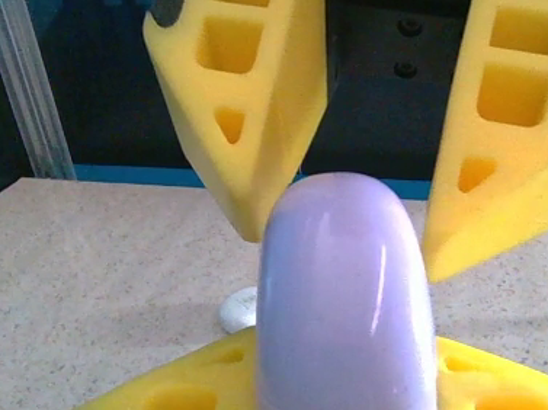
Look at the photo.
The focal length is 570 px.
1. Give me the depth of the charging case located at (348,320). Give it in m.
Approximately 0.057 metres.
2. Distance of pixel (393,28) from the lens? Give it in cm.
Approximately 14.2 centimetres.
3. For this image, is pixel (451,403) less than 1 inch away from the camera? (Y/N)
N.
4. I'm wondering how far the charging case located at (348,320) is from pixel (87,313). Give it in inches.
Approximately 20.3 inches.
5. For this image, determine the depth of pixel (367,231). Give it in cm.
Approximately 6.4 centimetres.
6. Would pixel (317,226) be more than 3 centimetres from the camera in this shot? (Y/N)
Y.
